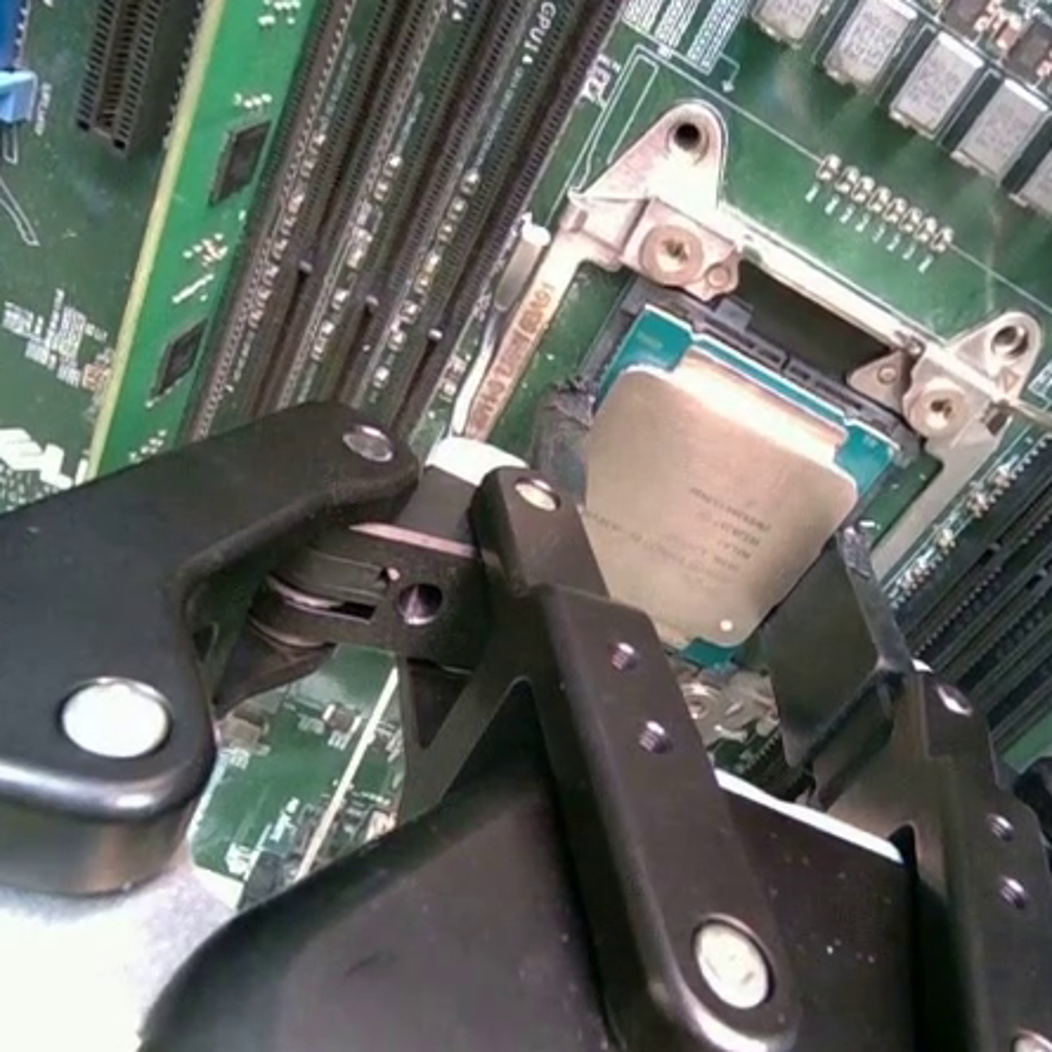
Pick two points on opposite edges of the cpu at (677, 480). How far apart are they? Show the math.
Physical size ≈ 4.2 cm
Opposite edges: (589, 430), (815, 559)
Size in the image = sqrt((815 - 589)^2 + (559 - 430)^2) = 260 px
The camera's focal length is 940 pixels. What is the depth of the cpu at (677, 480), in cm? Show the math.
Depth = focal length * physical size / size in the image = 940 * 4.2 / 260 = 15.2 cm
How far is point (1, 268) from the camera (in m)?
0.14
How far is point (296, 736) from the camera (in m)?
0.19
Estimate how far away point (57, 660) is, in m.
0.06
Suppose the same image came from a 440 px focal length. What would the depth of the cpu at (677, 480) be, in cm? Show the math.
Depth = focal length * physical size / size in the image = 440 * 4.2 / 260 = 7.1 cm
